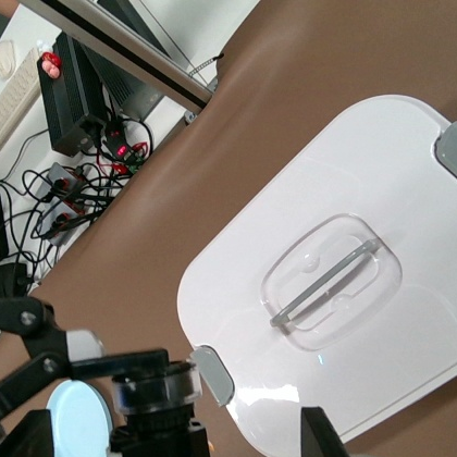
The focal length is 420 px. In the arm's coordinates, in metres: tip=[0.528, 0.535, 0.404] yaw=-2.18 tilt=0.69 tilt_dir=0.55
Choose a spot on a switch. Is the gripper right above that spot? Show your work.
Switch: at (167, 441)
Going straight down, the gripper lands at: (176, 416)
Gap right in the picture ≈ 0.013 m (measured in the arm's xy plane; from this camera angle, the point appears left of the landing spot)
Gap up in the picture ≈ -0.003 m
Picture right, in the arm's axes = (cos(yaw), sin(yaw)) = (cos(-2.18), sin(-2.18)) = (-0.572, -0.820)
Picture up, in the arm's axes = (-sin(yaw), cos(yaw)) = (0.820, -0.572)
Move = gap right * picture right + gap up * picture up = 0.013 * (-0.572, -0.820) + (-0.003) * (0.820, -0.572) = (-0.010, -0.009) m
Target = tip + move = (0.528, 0.535) + (-0.010, -0.009) = (0.518, 0.526) m
Distance to move = sqrt((-0.010)^2 + (-0.009)^2) = 0.013 m
Lined up (within 0.02 m)? 0.013 < 0.02, so yes
